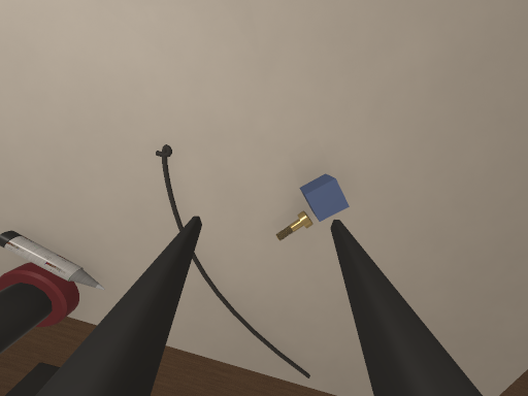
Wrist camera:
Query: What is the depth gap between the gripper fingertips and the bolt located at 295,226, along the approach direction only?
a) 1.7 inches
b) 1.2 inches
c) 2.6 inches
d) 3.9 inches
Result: c
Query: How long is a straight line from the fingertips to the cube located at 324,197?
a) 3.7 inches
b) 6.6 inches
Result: a
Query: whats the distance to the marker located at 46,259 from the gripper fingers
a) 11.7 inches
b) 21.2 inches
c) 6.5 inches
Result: a
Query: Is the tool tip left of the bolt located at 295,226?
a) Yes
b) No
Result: a
